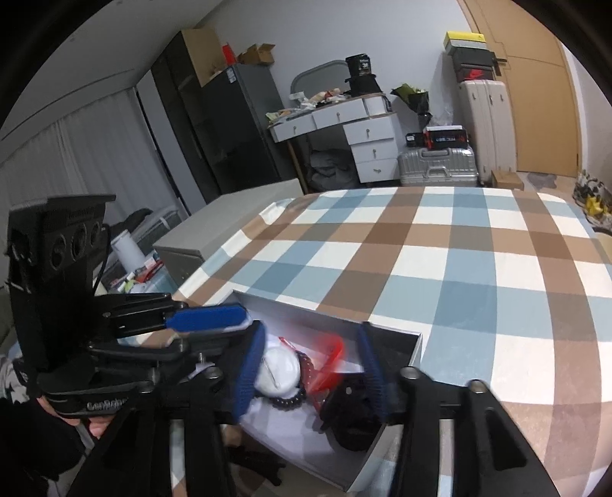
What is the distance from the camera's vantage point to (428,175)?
1160mm

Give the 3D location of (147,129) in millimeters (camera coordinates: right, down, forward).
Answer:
(-2227, -1844, 2193)

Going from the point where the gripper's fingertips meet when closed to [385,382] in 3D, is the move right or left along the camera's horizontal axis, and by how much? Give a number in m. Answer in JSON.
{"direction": "right", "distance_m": 0.024}

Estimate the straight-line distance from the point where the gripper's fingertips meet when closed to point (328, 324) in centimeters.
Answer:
4.0

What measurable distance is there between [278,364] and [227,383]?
10.2 centimetres

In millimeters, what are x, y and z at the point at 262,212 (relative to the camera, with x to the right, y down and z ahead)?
(-117, -124, 538)

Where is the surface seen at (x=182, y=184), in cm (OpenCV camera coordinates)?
(-171.0, -106.9, 263.6)

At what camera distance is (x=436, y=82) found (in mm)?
1215

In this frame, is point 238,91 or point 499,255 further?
point 238,91

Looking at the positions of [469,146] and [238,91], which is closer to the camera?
[469,146]

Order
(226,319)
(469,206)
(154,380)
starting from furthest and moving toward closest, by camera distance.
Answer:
(469,206) > (226,319) > (154,380)

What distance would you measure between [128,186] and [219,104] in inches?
74.24

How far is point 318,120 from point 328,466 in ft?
5.833

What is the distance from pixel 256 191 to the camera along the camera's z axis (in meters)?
0.681

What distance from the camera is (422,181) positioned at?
1201 mm

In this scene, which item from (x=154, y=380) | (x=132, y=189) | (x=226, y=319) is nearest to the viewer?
(x=154, y=380)

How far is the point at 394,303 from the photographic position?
0.754 ft

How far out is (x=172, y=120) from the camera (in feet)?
6.653

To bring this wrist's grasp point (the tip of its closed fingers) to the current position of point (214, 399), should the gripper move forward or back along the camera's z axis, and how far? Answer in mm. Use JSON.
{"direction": "back", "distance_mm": 66}

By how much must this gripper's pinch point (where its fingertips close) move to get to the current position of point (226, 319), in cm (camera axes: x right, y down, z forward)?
(-6.5, 0.3, 3.3)

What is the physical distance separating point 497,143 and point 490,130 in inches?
3.64

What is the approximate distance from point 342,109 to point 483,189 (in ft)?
4.372

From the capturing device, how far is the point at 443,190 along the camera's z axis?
404 mm

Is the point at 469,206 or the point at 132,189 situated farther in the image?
the point at 132,189

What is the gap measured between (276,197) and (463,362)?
54.1cm

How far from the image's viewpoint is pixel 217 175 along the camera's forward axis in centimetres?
232.8

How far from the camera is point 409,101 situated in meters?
1.283
